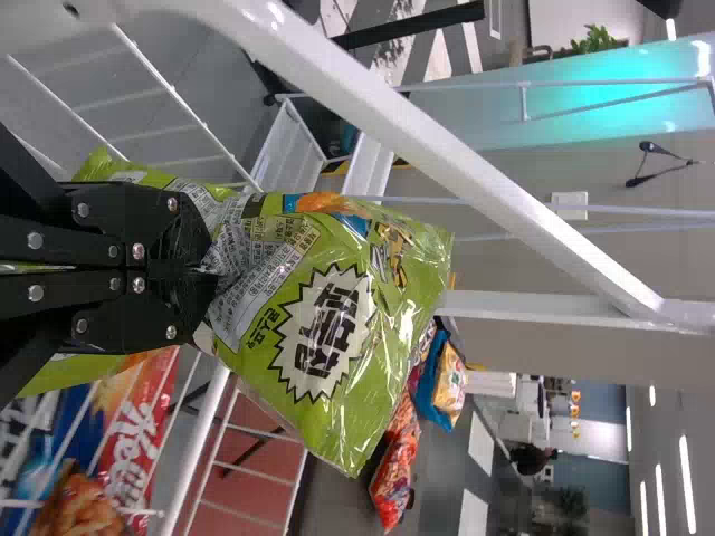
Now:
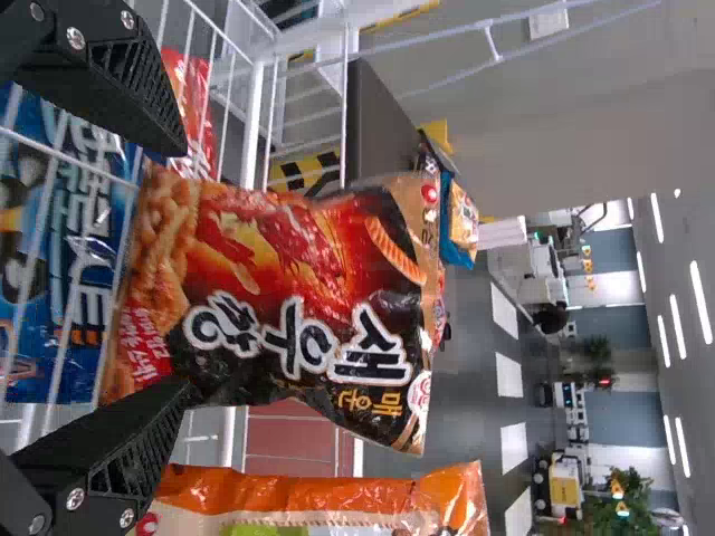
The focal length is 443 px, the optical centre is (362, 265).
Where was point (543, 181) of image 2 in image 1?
[540, 350]
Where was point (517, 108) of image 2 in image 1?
[526, 282]
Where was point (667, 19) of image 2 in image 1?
[680, 239]
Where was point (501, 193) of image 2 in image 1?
[496, 350]
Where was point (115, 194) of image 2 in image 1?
[24, 486]
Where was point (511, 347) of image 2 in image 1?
[481, 483]
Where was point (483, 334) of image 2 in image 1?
[454, 465]
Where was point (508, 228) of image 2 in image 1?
[498, 380]
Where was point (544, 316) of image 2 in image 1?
[522, 456]
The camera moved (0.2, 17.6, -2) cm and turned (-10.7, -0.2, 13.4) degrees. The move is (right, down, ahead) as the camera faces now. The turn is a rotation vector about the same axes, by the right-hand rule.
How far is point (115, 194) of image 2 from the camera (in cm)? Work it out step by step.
Match in image 1: (24, 486)
Lens distortion: small
With the camera's turn undone = (24, 486) rotated by (10.7, 0.2, -13.4) degrees = (101, 455)
Shift in y = 455 − 194 = 261 px
Pixels from centre = 455 − 265 = 190 px
Depth = (focal length × move down − pixels from centre × move ahead) / shift = (443 × 17.6 − 190 × (-2)) / 261 = (7796.8 − (-380)) / 261 = 8176.8 / 261 = 31.3 cm
